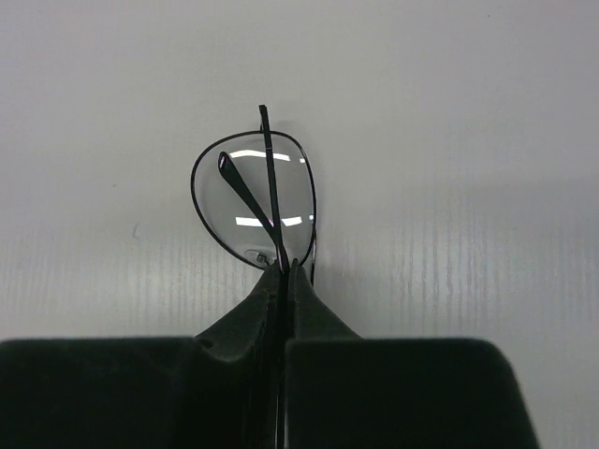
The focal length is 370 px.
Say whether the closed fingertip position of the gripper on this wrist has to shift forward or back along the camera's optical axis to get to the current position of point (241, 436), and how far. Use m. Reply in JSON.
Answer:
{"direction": "back", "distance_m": 0.086}

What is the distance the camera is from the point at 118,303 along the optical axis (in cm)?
15.6

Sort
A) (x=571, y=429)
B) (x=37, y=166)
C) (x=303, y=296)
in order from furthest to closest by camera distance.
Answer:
(x=37, y=166) → (x=571, y=429) → (x=303, y=296)

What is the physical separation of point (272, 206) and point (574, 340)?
130 mm

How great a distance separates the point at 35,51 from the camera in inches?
6.74

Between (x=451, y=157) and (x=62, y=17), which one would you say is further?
(x=62, y=17)

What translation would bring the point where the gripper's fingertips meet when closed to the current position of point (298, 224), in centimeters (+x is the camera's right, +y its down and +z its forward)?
(0.4, -2.1, 0.3)

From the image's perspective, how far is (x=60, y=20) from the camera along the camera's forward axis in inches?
6.76

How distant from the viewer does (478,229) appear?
148mm

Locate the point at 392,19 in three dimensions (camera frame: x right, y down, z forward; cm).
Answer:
(3.9, -9.0, 15.9)

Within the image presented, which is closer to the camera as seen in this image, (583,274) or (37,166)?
(583,274)

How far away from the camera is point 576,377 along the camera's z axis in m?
0.14

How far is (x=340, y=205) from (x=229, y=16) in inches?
3.93

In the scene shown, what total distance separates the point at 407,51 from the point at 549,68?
59 millimetres

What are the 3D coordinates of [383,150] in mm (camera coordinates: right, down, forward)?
(34, -32, 154)

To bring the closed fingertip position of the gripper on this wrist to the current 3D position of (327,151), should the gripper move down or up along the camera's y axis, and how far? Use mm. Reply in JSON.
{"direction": "up", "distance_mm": 51}

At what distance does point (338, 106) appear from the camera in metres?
0.16

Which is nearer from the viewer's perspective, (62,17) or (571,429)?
(571,429)

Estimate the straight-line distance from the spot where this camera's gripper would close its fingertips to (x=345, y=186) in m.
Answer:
0.04

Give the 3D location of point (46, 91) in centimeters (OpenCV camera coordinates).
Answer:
(-11.9, -6.3, 16.9)

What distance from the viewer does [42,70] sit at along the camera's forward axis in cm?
17.0

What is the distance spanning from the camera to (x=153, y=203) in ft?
0.52

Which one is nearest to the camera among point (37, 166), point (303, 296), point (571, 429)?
point (303, 296)

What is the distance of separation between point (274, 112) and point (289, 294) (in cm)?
8.4

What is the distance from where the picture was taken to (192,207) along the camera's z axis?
158 millimetres

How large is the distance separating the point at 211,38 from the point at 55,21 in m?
0.08

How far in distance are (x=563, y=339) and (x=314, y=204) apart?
0.11 meters
